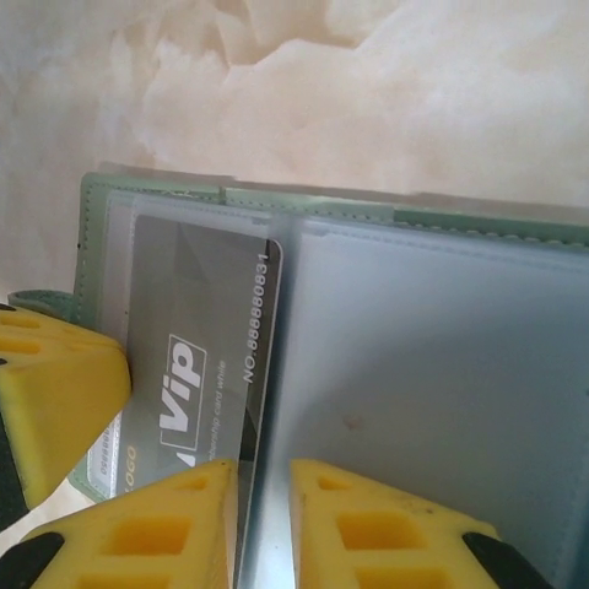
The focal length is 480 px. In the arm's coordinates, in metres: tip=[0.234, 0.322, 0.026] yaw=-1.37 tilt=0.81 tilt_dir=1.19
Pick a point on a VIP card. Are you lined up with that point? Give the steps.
VIP card: pixel (194, 319)
Where the gripper would land if it went straight down: (290, 469)
Offset right in the image ≈ -0.028 m
Offset up in the image ≈ 0.029 m
Image right, in the arm's axes = (cos(yaw), sin(yaw)) = (cos(-1.37), sin(-1.37)) = (0.199, -0.980)
Image up, in the arm's axes = (-sin(yaw), cos(yaw)) = (0.980, 0.199)
Move = offset right * image right + offset up * image up = -0.028 * (0.199, -0.980) + 0.029 * (0.980, 0.199) = (0.023, 0.033) m
Goal = tip + move = (0.234, 0.322) + (0.023, 0.033) = (0.257, 0.355) m
Length of the move = sqrt(0.023^2 + 0.033^2) = 0.040 m
Lined up (within 0.02 m)? 0.040 >= 0.02, so no
